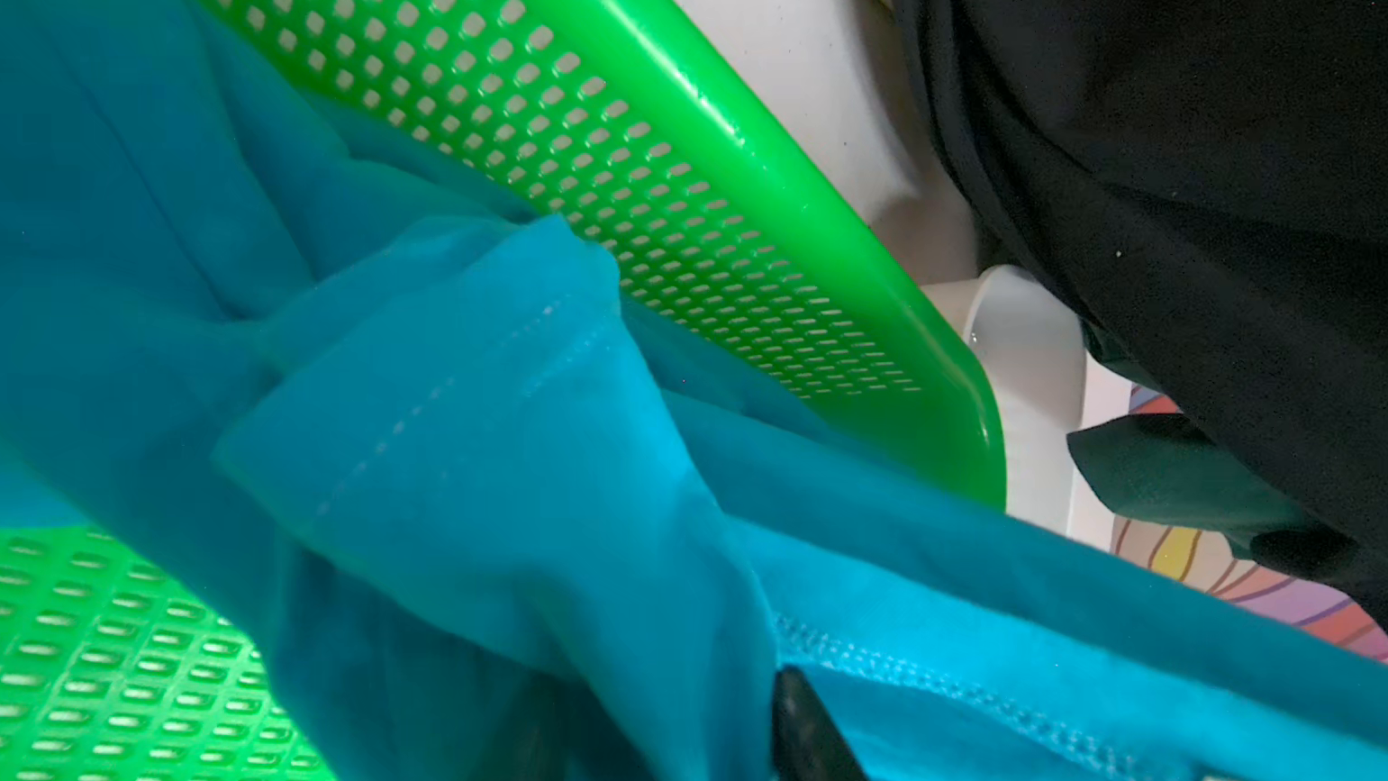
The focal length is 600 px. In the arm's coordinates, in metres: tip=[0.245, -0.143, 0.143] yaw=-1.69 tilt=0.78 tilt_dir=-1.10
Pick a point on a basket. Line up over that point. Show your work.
Basket: at (47, 742)
Going straight down, the gripper lands at: (660, 698)
Error right in the picture ≈ -0.085 m
Error up in the picture ≈ -0.040 m
Picture right, in the arm's axes = (cos(yaw), sin(yaw)) = (cos(-1.69), sin(-1.69)) = (-0.119, -0.993)
Picture up, in the arm's axes = (-sin(yaw), cos(yaw)) = (0.993, -0.119)
Move = error right * picture right + error up * picture up = -0.085 * (-0.119, -0.993) + (-0.040) * (0.993, -0.119) = (-0.030, 0.089) m
Goal = tip + move = (0.245, -0.143) + (-0.030, 0.089) = (0.215, -0.054) m
Length of the move = sqrt((-0.030)^2 + 0.089^2) = 0.094 m
Already lined up (within 0.02 m)? 0.094 >= 0.02, so no
